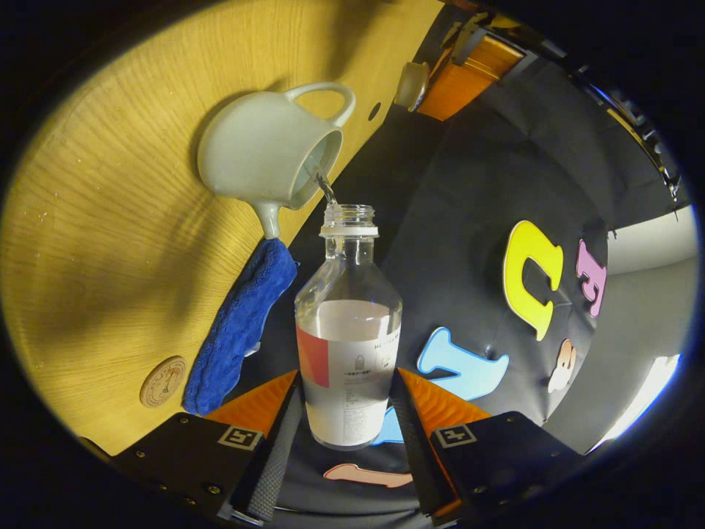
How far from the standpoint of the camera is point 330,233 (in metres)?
0.11

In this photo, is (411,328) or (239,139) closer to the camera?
(239,139)

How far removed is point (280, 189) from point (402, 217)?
43.3cm

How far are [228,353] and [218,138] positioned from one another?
0.898 feet

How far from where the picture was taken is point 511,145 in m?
0.44

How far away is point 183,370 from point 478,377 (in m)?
0.60

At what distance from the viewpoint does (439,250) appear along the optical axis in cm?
49.0

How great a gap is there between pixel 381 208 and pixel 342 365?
0.45 metres

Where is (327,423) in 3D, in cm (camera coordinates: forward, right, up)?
(11.4, -1.4, -11.3)

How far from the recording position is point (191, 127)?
79 mm

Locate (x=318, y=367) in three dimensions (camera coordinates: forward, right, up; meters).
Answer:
(0.106, -0.017, -0.059)

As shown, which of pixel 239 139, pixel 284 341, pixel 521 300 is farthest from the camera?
pixel 521 300

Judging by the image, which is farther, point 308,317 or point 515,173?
point 515,173

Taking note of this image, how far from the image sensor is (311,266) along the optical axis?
0.46 metres

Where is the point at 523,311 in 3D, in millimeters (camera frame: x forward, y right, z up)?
(473, 444, -134)

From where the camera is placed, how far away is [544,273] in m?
0.51

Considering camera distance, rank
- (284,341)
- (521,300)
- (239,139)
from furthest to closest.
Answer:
1. (521,300)
2. (284,341)
3. (239,139)

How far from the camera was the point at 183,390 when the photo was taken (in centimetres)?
19.9

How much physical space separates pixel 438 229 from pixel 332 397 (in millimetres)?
476

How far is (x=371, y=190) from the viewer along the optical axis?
1.674 ft

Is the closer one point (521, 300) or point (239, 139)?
point (239, 139)

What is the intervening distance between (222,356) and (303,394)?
0.18m

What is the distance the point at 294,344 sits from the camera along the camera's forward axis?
0.42m
